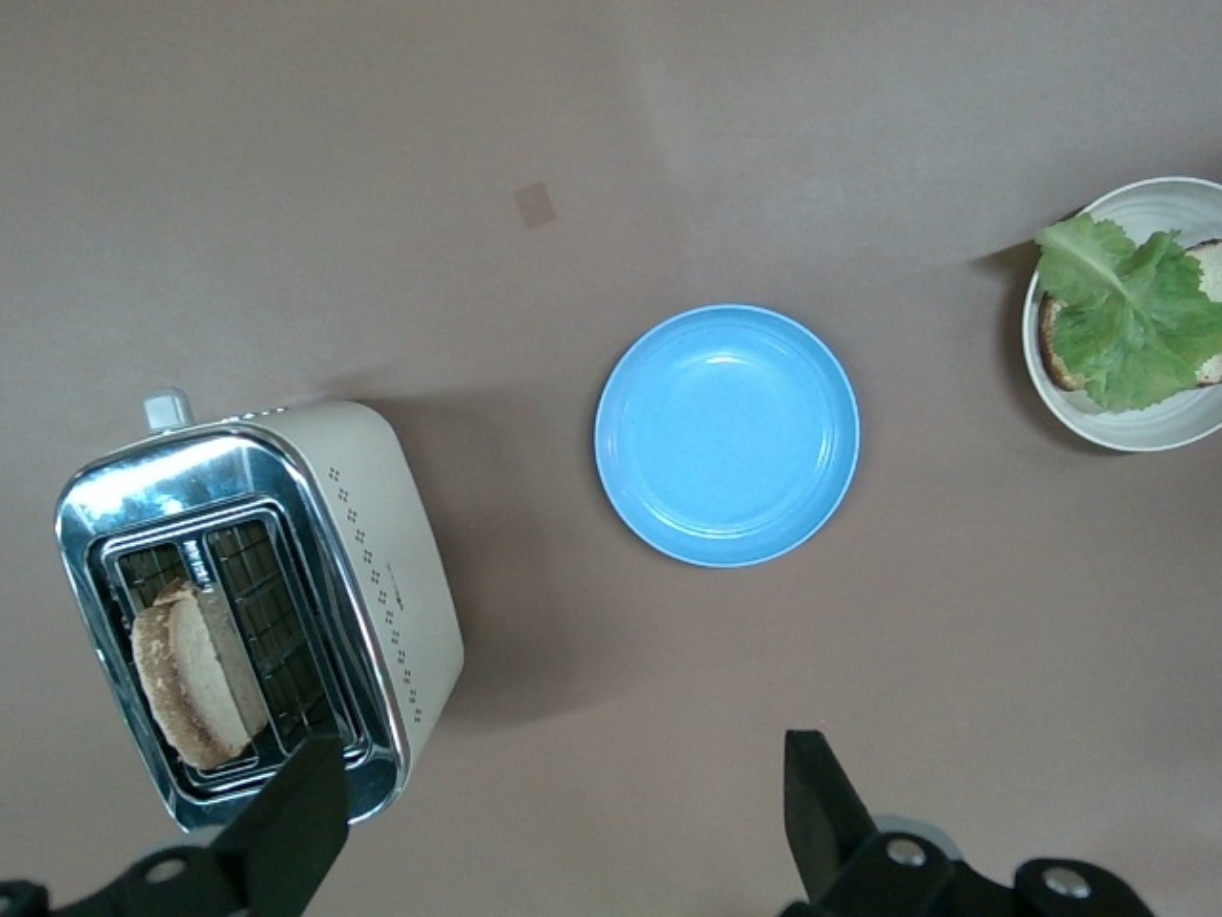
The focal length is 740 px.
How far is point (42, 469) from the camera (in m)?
0.581
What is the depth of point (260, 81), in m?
0.534
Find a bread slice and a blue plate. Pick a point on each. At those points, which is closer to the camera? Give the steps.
Bread slice: pixel (193, 663), depth ≈ 38.7 cm
Blue plate: pixel (728, 428), depth ≈ 56.7 cm
Comparison: 38.7 < 56.7
Closer: bread slice
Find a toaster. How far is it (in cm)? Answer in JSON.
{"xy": [281, 511], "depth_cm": 40.3}
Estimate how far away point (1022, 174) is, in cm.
54.6
